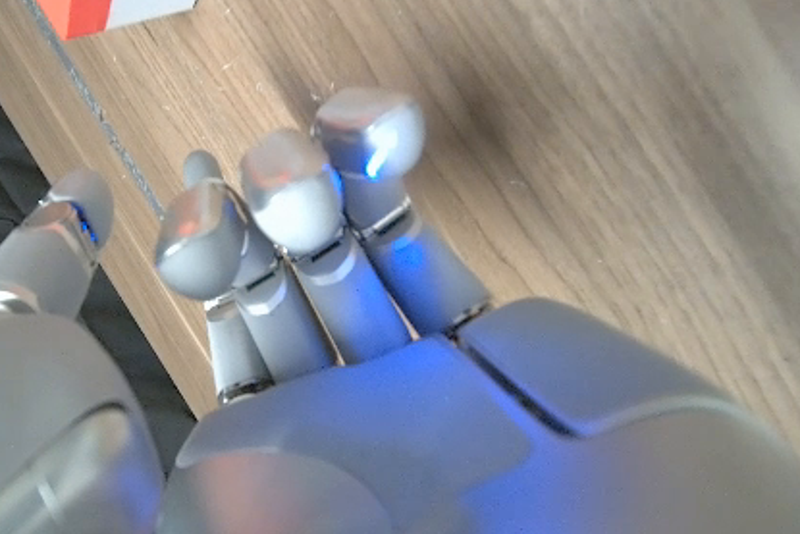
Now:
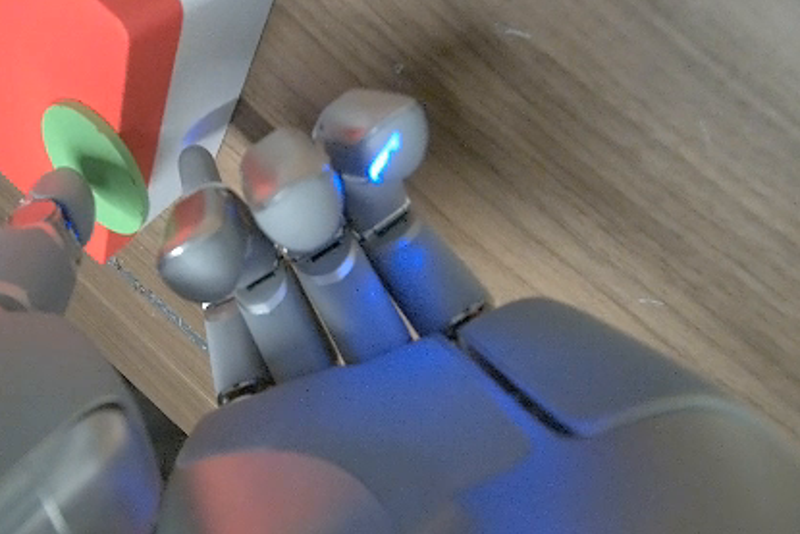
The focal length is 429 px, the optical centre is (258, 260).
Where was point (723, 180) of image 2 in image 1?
[586, 53]
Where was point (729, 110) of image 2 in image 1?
out of view
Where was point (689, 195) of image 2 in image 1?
[560, 68]
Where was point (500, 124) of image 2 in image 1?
out of view
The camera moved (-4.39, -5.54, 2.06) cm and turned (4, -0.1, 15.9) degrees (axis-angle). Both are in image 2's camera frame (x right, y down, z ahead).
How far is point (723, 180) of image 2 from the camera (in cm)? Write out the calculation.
Match in image 1: (586, 53)
Lens distortion: small, but non-square pixels can throw off triangulation
Depth ~ 11.7 cm
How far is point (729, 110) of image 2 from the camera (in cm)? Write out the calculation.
Match in image 1: out of view, so can't triangulate
Depth ~ 10.9 cm
